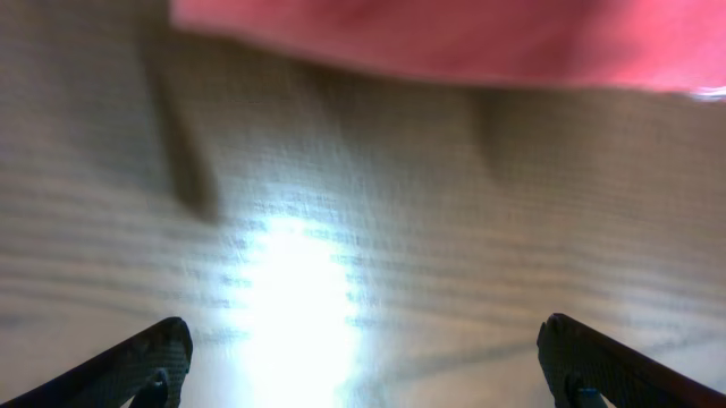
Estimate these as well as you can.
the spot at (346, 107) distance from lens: 116 millimetres.
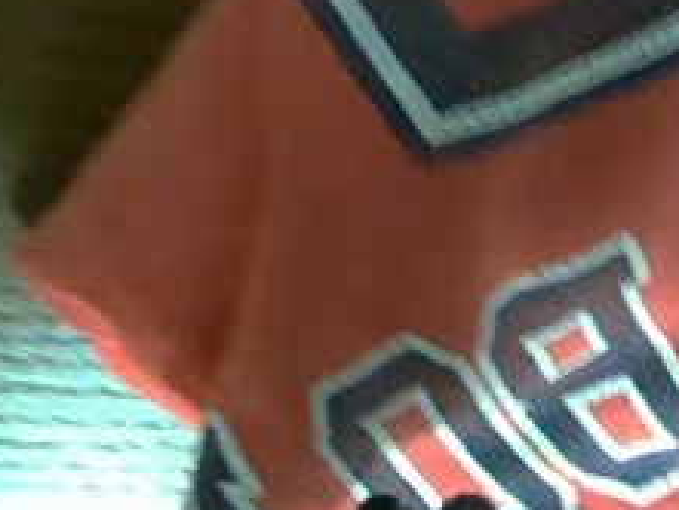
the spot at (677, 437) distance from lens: 114 millimetres.
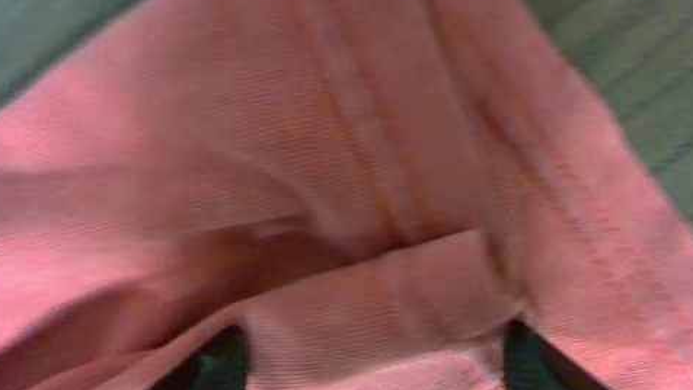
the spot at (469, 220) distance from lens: 92 millimetres.
